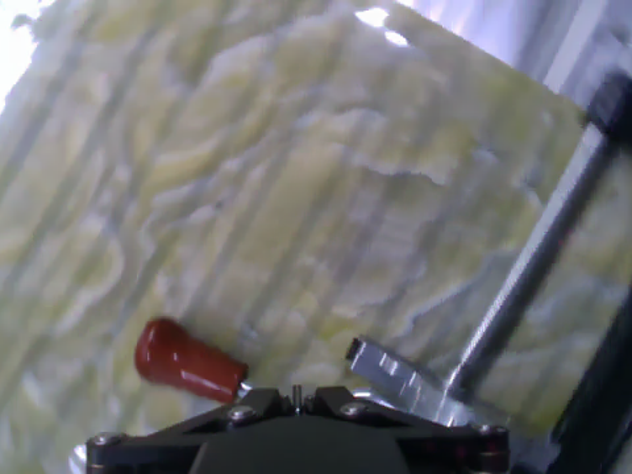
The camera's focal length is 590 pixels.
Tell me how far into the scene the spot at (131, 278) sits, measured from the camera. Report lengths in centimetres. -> 42.0
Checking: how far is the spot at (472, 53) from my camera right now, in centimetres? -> 41.4
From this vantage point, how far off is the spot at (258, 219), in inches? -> 16.5
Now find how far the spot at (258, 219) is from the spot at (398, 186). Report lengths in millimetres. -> 101
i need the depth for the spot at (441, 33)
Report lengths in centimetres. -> 41.3
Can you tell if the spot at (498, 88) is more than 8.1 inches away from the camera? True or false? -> True
